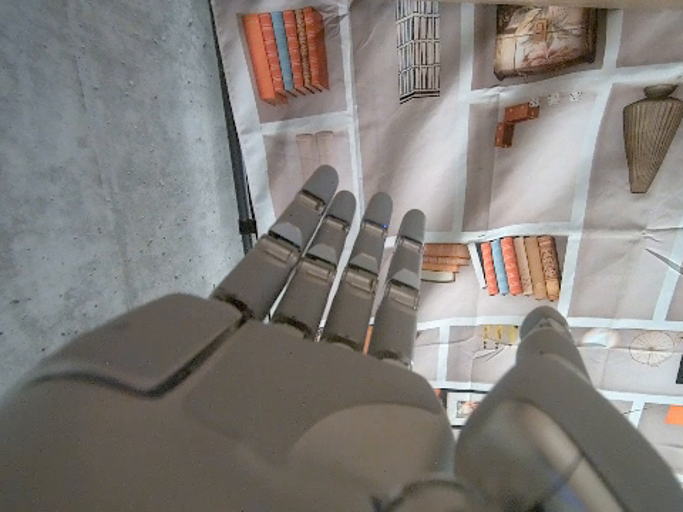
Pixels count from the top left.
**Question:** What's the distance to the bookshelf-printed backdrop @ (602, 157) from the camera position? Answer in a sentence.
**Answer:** The bookshelf-printed backdrop @ (602, 157) sits about 43.8 cm away.

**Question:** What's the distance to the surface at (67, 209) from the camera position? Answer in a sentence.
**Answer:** The surface at (67, 209) sits about 40.7 cm away.

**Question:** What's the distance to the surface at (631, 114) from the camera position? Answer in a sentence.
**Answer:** The surface at (631, 114) sits about 41.5 cm away.

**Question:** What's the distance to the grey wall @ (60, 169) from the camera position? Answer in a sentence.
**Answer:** The grey wall @ (60, 169) sits about 39.8 cm away.

